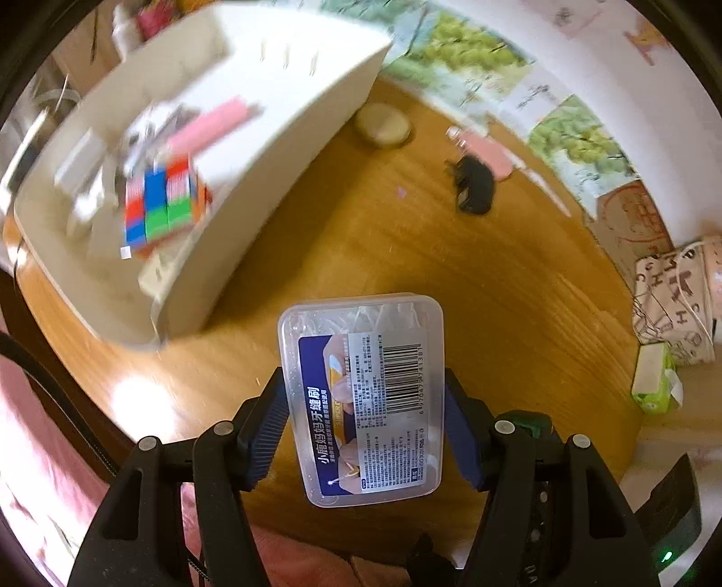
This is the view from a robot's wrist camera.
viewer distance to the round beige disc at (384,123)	22 centimetres.
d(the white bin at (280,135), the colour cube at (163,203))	9 centimetres.
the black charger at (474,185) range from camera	22 centimetres.
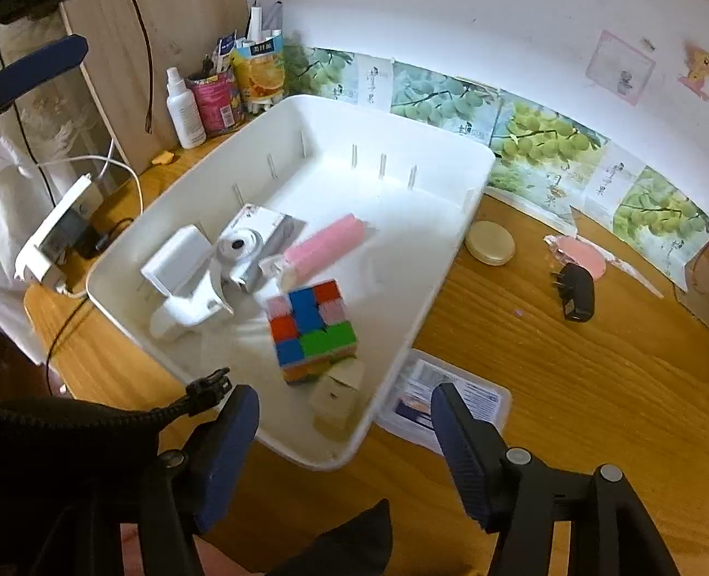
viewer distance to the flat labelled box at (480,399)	21 centimetres.
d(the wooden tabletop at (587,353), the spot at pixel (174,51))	63 centimetres.
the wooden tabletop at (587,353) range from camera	27 centimetres.
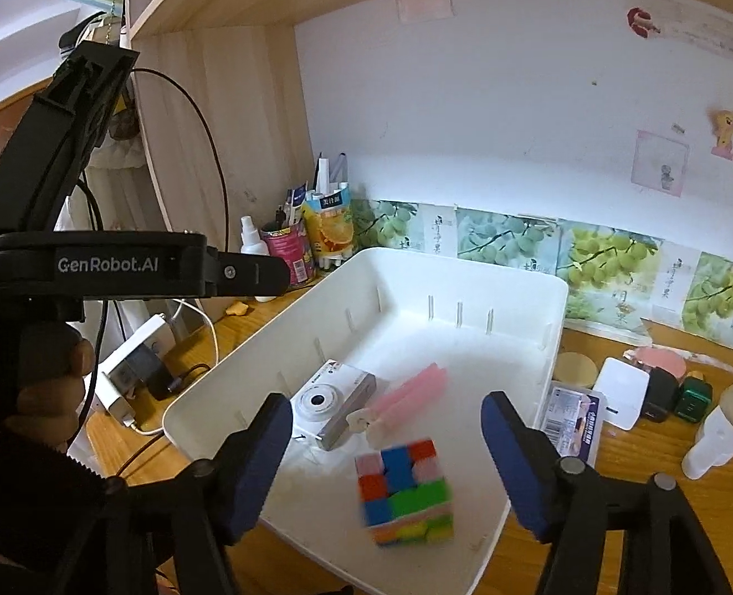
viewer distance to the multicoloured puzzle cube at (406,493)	18 centimetres.
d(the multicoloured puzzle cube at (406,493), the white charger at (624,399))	21 centimetres.
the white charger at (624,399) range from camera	22 centimetres.
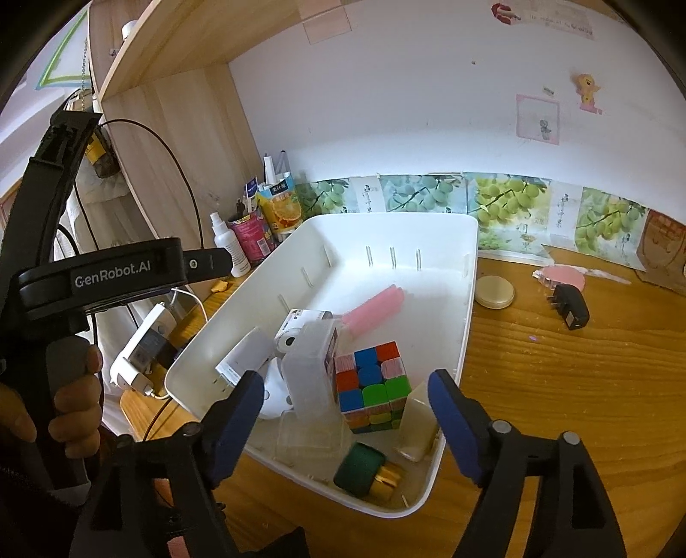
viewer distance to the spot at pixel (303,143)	45 centimetres.
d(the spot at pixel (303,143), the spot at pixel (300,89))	12 centimetres.
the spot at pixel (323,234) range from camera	39 centimetres.
